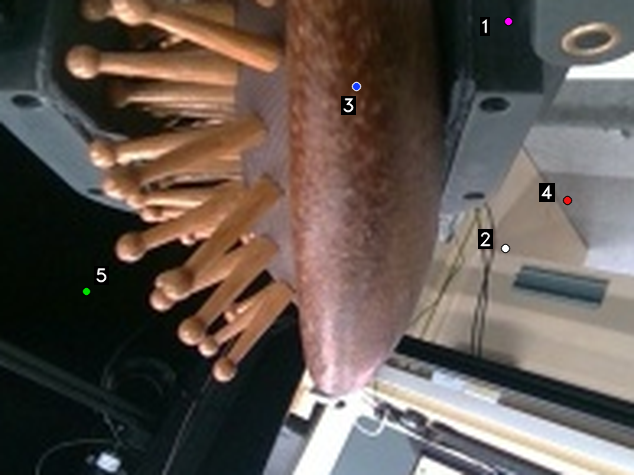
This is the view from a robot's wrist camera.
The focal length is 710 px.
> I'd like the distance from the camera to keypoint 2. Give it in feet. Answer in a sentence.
Seen from the camera, keypoint 2 lies at a depth of 5.6 ft.
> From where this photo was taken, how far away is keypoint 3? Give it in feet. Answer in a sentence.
In this image, the depth of keypoint 3 is roughly 0.2 ft.
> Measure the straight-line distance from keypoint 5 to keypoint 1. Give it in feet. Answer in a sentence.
distance from keypoint 5 to keypoint 1 is roughly 4.8 ft
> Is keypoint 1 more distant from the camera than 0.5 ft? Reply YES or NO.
NO
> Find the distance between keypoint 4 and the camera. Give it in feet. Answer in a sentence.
From the viewpoint of this photo, keypoint 4 is 6.4 ft away.
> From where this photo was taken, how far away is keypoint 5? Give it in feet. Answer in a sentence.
In camera coordinates, keypoint 5 has a depth of 4.8 ft.
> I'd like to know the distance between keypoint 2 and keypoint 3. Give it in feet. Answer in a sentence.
The direct distance between keypoint 2 and keypoint 3 works out to 5.6 ft.
